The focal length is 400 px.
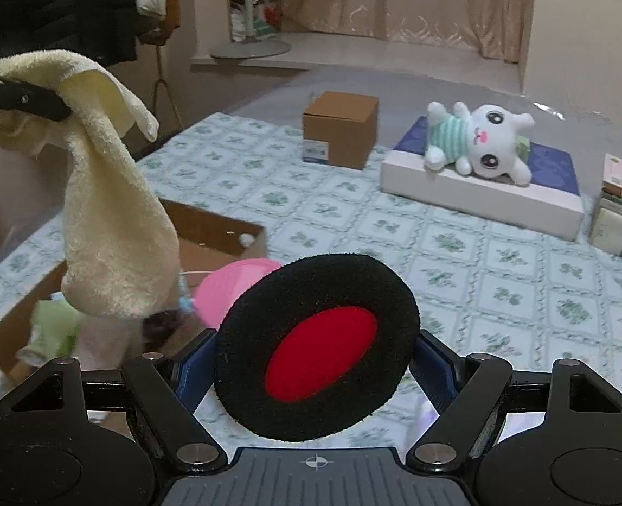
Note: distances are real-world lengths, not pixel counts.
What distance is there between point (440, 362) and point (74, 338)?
38.7cm

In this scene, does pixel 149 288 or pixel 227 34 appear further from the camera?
pixel 227 34

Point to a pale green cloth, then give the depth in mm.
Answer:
(51, 331), 362 mm

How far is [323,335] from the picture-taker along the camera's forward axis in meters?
0.135

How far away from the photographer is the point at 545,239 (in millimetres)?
583

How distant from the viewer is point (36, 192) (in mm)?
1406

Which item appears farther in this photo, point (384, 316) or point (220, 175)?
point (220, 175)

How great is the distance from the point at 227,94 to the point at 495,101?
1233 millimetres

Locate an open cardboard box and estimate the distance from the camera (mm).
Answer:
(209,228), 559 mm

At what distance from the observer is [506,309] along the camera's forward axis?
48.2 cm

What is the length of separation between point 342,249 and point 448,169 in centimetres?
23.9

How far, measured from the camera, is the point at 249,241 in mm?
540

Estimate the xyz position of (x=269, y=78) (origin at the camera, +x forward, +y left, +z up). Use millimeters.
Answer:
(1669, 184, 767)

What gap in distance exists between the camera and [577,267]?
52.7cm

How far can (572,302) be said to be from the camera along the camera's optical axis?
47.6cm

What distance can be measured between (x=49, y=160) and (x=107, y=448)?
177.1cm

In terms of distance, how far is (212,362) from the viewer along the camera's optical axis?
124 millimetres

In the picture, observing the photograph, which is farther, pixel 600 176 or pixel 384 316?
pixel 600 176

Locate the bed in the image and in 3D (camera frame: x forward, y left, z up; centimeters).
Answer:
(507,255), at (56.2, -29.5, -0.5)

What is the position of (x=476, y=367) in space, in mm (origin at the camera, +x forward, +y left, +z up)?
(93, -41, -29)
